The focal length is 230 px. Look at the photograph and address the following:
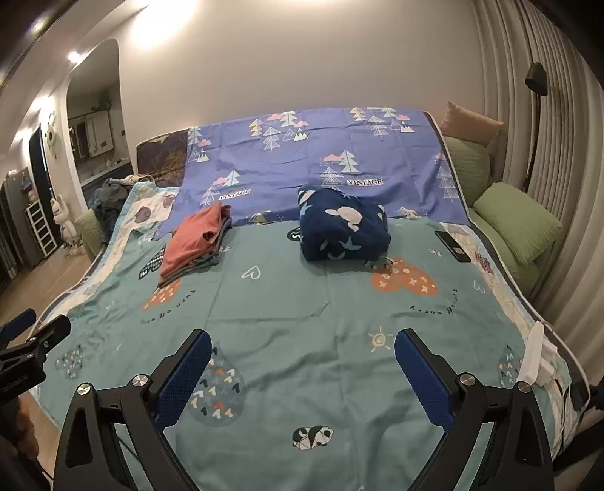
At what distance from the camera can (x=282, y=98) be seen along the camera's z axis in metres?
1.137

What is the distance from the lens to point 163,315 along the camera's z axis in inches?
16.88

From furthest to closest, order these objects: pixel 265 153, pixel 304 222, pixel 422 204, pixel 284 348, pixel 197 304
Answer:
pixel 265 153, pixel 422 204, pixel 304 222, pixel 197 304, pixel 284 348

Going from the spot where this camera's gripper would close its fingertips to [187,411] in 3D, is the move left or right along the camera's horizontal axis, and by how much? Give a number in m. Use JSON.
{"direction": "left", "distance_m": 0.169}

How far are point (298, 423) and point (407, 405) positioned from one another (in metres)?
0.150

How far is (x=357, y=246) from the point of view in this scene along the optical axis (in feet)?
1.614

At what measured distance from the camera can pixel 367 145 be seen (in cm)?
104.5

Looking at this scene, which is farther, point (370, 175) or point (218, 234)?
point (370, 175)

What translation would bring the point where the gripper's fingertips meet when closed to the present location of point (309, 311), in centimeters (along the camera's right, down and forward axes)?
(1.1, 4.4, 28.3)

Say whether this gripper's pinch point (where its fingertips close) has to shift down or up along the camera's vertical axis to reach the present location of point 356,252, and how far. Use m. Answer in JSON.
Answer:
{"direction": "up", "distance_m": 0.066}

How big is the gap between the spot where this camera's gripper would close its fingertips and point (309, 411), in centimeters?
20.4

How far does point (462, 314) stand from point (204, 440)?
50.0 cm

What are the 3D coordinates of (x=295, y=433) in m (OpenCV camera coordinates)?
(-0.009, 0.212, 0.239)

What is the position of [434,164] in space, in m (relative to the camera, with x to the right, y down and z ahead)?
(0.672, -0.519, 0.971)

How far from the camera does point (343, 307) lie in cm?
41.3

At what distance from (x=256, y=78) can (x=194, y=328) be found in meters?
1.430

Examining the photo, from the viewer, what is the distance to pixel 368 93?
107.3 cm

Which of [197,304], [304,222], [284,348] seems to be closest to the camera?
[284,348]

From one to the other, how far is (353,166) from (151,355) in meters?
1.059

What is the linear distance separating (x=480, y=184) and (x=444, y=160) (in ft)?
1.008

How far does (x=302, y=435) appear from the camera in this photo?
23.6cm

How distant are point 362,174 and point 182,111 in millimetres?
1285

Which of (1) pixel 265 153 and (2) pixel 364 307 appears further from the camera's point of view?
(1) pixel 265 153

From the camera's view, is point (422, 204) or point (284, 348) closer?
point (284, 348)

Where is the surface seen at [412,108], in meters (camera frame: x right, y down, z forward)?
(0.675, -0.972, 1.081)

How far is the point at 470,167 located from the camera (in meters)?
0.986

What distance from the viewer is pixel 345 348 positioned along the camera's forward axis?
34.2cm
